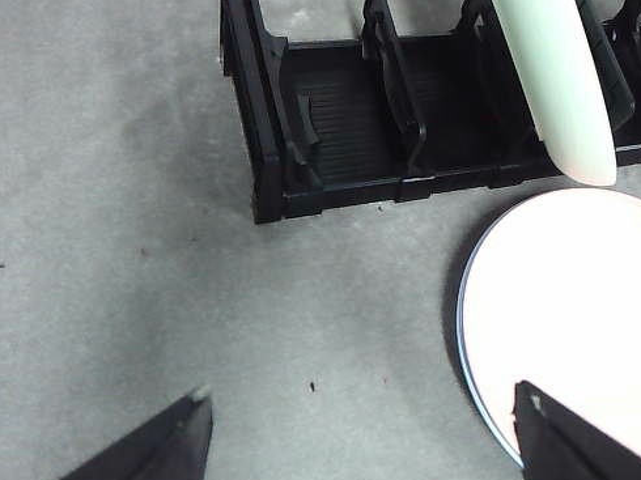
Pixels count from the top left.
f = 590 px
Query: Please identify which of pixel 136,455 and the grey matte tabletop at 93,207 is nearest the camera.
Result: Pixel 136,455
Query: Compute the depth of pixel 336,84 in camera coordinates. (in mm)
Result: 406mm
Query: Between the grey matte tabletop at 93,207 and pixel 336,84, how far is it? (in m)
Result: 0.174m
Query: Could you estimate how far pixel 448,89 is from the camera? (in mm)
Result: 413mm
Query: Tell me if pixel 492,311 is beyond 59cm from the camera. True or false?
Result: False
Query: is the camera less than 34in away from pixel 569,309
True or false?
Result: True
